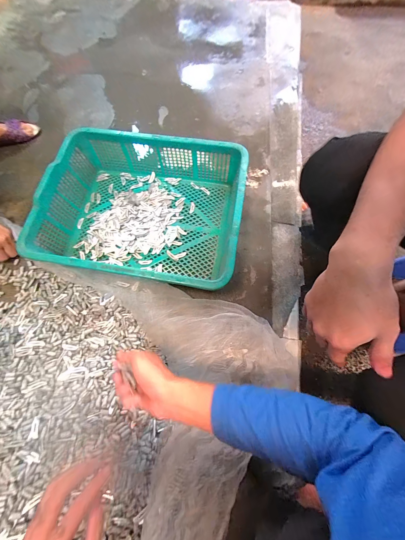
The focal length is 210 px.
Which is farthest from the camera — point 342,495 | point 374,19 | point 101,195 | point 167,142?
point 374,19

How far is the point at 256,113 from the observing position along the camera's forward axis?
2.402 ft

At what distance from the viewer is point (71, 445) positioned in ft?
1.30

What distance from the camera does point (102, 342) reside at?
0.48m

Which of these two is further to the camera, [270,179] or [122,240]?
[270,179]

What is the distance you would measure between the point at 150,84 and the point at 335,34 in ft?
3.45

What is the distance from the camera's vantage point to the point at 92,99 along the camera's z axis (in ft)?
2.47

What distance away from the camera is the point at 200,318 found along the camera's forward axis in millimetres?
431

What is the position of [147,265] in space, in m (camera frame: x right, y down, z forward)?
(-0.146, -0.012, 0.569)

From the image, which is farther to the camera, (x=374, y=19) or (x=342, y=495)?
(x=374, y=19)

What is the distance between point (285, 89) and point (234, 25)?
1.474ft

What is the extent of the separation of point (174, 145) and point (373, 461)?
0.64 m

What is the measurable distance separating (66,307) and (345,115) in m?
1.25

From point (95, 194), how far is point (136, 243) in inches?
8.86

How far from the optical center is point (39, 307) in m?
0.52

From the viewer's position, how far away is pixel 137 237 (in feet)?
1.89

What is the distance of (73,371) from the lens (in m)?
0.46

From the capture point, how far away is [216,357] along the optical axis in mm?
396

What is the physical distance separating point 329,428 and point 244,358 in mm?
193

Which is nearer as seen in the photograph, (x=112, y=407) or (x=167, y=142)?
(x=112, y=407)

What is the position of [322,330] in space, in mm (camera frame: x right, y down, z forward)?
(138, 69, 246)

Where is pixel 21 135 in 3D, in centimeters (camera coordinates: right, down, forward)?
(-59.2, -44.0, 70.3)

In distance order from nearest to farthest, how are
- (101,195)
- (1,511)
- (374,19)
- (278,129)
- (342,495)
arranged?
(342,495) → (1,511) → (101,195) → (278,129) → (374,19)
